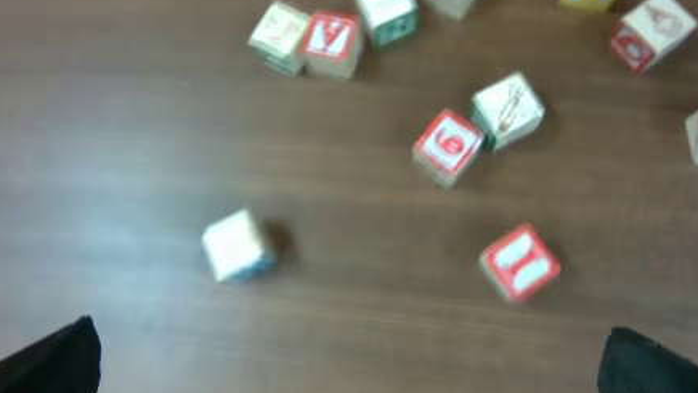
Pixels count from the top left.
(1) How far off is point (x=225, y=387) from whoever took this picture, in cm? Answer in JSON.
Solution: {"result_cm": 32.0}
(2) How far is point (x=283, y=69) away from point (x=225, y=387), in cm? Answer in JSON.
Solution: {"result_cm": 20.6}
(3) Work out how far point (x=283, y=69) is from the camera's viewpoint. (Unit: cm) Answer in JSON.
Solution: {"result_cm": 35.3}
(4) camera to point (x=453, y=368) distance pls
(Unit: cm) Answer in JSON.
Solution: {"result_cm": 30.4}
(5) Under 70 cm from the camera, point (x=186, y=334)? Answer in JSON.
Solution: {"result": true}
